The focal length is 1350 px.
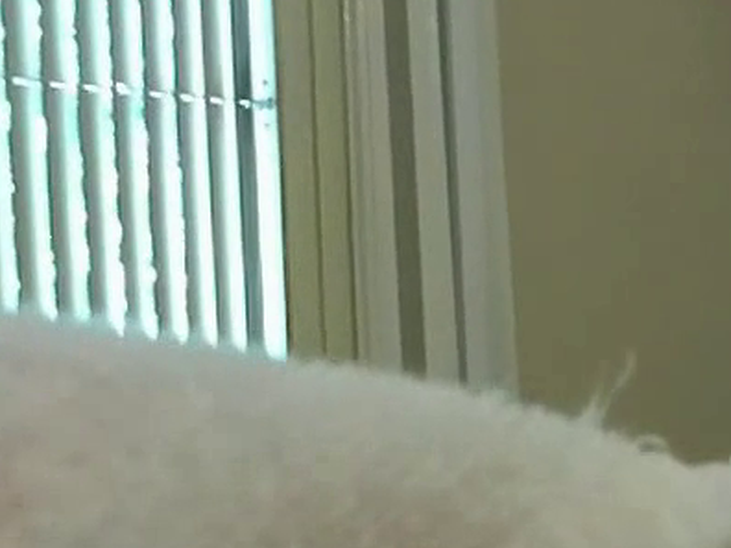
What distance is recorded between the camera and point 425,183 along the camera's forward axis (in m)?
0.821

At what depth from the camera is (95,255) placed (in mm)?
758

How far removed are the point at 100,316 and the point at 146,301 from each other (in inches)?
1.12

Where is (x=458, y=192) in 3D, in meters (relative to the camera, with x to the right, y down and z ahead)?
(0.058, -0.049, 0.828)

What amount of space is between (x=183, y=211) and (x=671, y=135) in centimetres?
37.4

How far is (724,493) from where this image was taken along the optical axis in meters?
0.142

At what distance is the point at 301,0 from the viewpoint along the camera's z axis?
0.820m

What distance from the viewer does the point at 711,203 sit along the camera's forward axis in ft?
3.262

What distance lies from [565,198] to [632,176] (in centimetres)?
6.6

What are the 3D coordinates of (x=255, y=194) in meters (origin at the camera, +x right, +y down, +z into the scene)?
(-0.062, -0.046, 0.821)

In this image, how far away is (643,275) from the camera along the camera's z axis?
95.6 centimetres

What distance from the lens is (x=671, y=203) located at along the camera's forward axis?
970mm

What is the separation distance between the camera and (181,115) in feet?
2.618

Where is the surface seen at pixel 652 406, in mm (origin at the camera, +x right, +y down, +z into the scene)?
(207, 96, 958)

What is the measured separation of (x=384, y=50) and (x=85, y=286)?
0.737ft

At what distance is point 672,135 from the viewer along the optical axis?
3.196 ft

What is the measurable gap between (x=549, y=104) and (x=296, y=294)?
0.754 feet

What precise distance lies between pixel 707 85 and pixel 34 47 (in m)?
0.489
